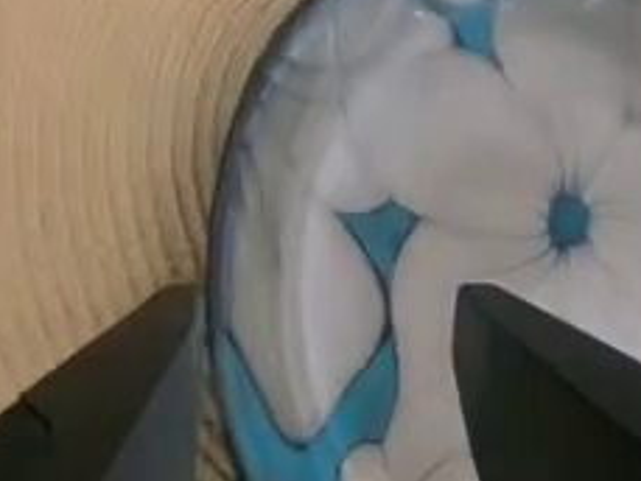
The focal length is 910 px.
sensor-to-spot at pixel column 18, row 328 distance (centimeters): 18.2
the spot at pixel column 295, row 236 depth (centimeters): 20.3
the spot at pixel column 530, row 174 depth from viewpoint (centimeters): 24.8
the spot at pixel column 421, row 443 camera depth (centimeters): 21.2
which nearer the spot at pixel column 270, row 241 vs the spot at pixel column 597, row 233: spot at pixel column 270, row 241
